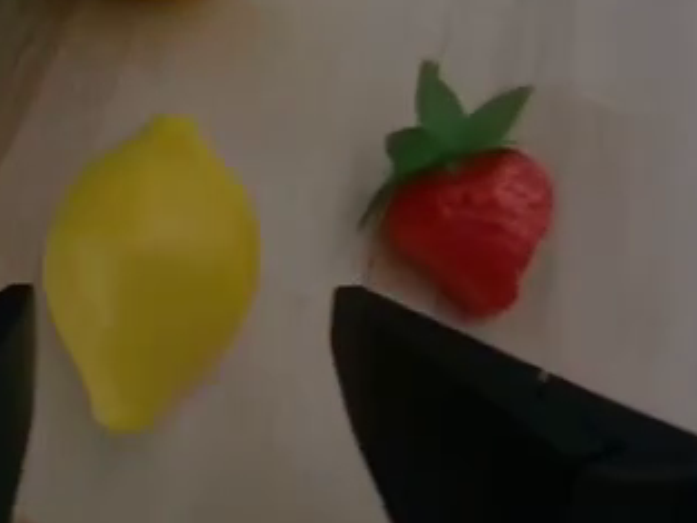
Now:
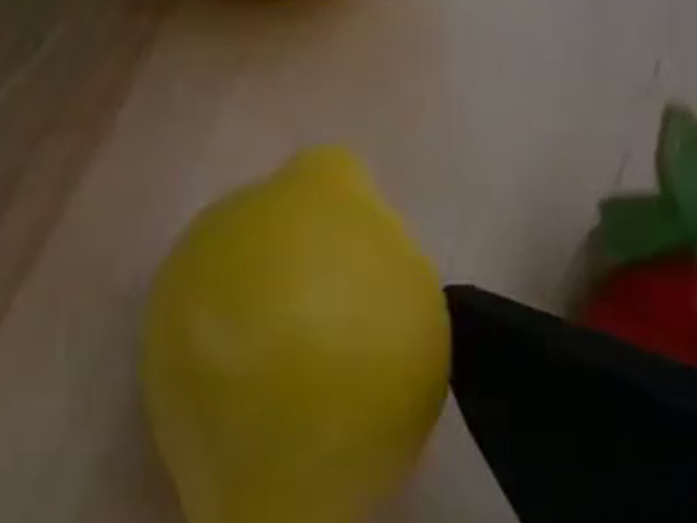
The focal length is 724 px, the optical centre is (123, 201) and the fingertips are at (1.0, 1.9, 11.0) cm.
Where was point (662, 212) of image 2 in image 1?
[422, 138]
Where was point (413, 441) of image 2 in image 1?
[234, 319]
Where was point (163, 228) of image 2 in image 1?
[71, 186]
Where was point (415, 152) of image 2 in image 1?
[258, 114]
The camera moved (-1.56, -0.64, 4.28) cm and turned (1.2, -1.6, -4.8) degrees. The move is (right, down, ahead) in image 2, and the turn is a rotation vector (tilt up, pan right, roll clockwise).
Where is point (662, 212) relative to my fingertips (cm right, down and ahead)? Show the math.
Same point in image 1: (422, 138)
Lens distortion: small
With the camera's turn undone = (422, 138) rotated by (-1.2, 1.6, 4.8) degrees = (449, 179)
Parallax in x = 449 - 662 = -213 px
Pixels from centre = 449 - 123 = 326 px
Depth = (focal length * move right - pixels from centre * move ahead) / parallax = (724 * (-1.56) - 326 * 4.28) / (-213) = (-1129.44 - 1395.28) / (-213) = -2524.72 / (-213) = 11.9 cm
Right of the camera = (x - centre x) * depth / focal length = (662 - 123) * 11.9 / 724 = 8.9 cm
Down from the camera = (y - centre y) * depth / focal length = (212 - 201) * 11.9 / 724 = 0.2 cm
From the fingertips = (right, down, depth) - fingertips = (8.9, 0.2, 11.9) - (1.0, 1.9, 11.0) = (7.9, -1.7, 0.9) cm
Between the fingers? no
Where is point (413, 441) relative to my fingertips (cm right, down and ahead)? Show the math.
Same point in image 1: (234, 319)
Lens distortion: small
With the camera's turn undone = (234, 319) rotated by (-1.2, 1.6, 4.8) degrees = (244, 345)
Parallax in x = 244 - 413 = -169 px
Pixels from centre = 244 - 123 = 121 px
Depth = (focal length * move right - pixels from centre * move ahead) / parallax = (724 * (-1.56) - 121 * 4.28) / (-169) = (-1129.44 - 517.88) / (-169) = -1647.32 / (-169) = 9.7 cm
Right of the camera = (x - centre x) * depth / focal length = (413 - 123) * 9.7 / 724 = 3.9 cm
Down from the camera = (y - centre y) * depth / focal length = (441 - 201) * 9.7 / 724 = 3.2 cm
From the fingertips = (right, down, depth) - fingertips = (3.9, 3.2, 9.7) - (1.0, 1.9, 11.0) = (2.9, 1.3, -1.3) cm
Between the fingers? maybe
